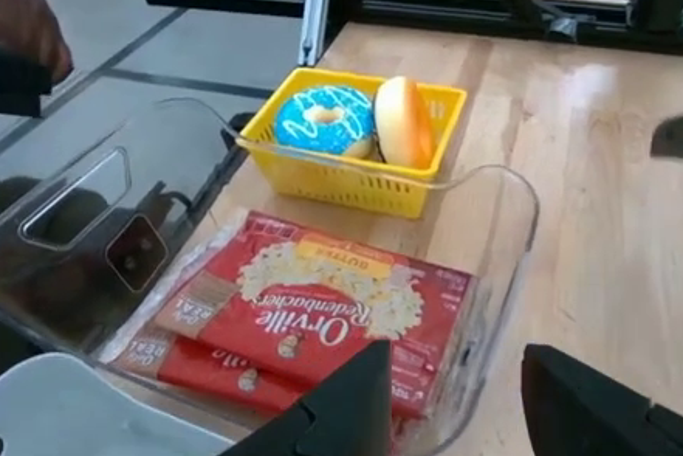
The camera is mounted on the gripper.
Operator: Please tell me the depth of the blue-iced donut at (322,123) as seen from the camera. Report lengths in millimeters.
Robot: 375 mm
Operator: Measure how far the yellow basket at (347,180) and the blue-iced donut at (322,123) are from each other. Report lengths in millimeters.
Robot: 49 mm
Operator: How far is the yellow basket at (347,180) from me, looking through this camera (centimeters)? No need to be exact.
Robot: 37 cm
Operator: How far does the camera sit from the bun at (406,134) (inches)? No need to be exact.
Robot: 14 in
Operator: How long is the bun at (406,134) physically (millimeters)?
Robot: 67 mm
